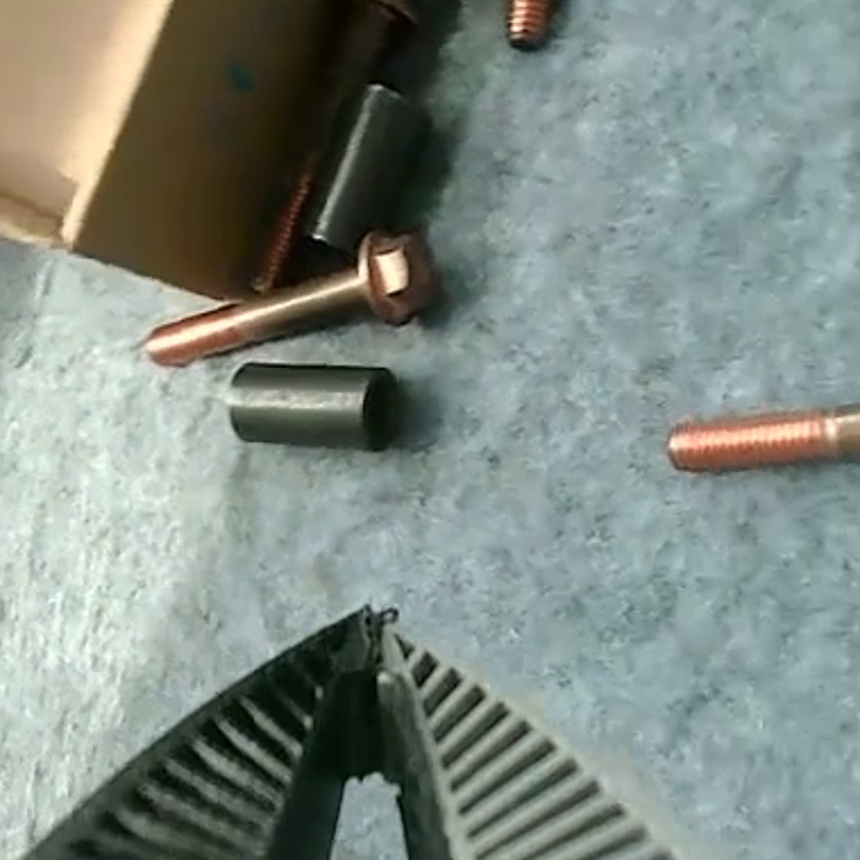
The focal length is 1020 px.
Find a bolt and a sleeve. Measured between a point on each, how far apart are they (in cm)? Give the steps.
Bolt: at (298, 312), depth ≈ 22.4 cm
Sleeve: at (312, 409), depth ≈ 21.4 cm
Difference in the image plane ≈ 2.2 cm
Depth difference = 22.4 − 21.4 = 1.0 cm
Total distance = √(difference in the image plane² + depth difference²) = √(2.2² + 1.0²) = 2.4 cm
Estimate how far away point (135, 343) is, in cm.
25.6
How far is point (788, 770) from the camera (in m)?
0.18
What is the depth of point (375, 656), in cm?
12.5
